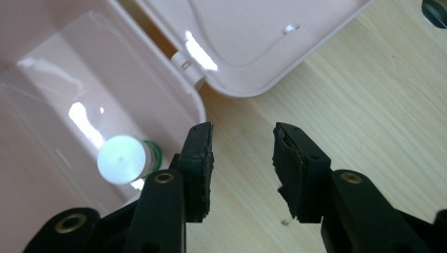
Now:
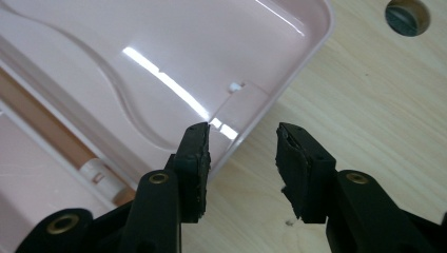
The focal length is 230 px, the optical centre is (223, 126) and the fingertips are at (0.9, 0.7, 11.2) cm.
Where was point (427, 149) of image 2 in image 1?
[434, 130]
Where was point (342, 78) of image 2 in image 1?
[369, 55]
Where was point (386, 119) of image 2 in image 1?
[403, 99]
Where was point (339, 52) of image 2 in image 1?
[372, 31]
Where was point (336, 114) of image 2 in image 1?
[359, 86]
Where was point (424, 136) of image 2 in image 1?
[433, 119]
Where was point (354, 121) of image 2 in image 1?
[374, 96]
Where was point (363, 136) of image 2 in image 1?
[379, 110]
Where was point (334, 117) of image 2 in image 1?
[356, 88]
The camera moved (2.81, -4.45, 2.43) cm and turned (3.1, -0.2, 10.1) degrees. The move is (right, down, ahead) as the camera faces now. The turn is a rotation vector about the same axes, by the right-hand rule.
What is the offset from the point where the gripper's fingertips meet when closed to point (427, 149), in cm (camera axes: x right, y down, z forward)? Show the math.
In image 1: (434, 130)
Lens distortion: small
Without the rotation = (434, 130) rotated by (-3.1, 0.2, -10.1) degrees = (434, 105)
Shift in y = 105 - 149 = -44 px
Pixels from centre = 105 - 126 = -21 px
Depth = (focal length · move down - pixels from centre · move ahead) / shift = (230 · (-4.45) - (-21) · 2.43) / (-44) = (-1023.5 - (-51.03)) / (-44) = -972.47 / (-44) = 22.1 cm
Right of the camera ≈ 19.9 cm
Down from the camera ≈ 2.2 cm
From the fingertips = (right, down, depth) - fingertips = (19.9, 2.2, 22.1) - (0.9, 0.7, 11.2) = (19.0, 1.5, 10.9) cm
Between the fingers? no
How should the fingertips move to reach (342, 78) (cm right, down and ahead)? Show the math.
In image 1: (369, 55)
Lens distortion: small
Without the rotation = (369, 55) rotated by (-3.1, 0.2, -10.1) degrees = (354, 44)
Shift in y = 44 - 78 = -34 px
Pixels from centre = 44 - 126 = -82 px
Depth = (focal length · move down - pixels from centre · move ahead) / shift = (230 · (-4.45) - (-82) · 2.43) / (-34) = (-1023.5 - (-199.26)) / (-34) = -824.24 / (-34) = 24.2 cm
Right of the camera = (x - centre x) · depth / focal length = (342 - 223) · 24.2 / 230 = 12.5 cm
Down from the camera = (y - centre y) · depth / focal length = (78 - 126) · 24.2 / 230 = -5.1 cm
From the fingertips = (right, down, depth) - fingertips = (12.5, -5.1, 24.2) - (0.9, 0.7, 11.2) = (11.6, -5.8, 13.0) cm
Between the fingers? no
